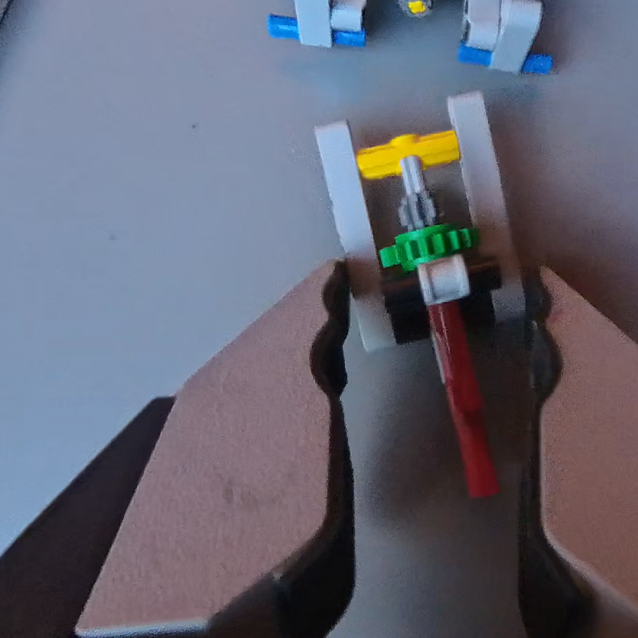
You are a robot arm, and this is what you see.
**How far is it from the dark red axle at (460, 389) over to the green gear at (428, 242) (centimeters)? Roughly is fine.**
3 centimeters

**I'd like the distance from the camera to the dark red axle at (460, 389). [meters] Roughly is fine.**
0.13 meters

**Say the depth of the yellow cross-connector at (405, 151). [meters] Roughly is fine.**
0.14 meters

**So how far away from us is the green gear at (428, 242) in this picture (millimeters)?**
129 millimeters

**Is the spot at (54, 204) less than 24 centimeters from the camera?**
Yes

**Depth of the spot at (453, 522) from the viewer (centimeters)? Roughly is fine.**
14 centimeters

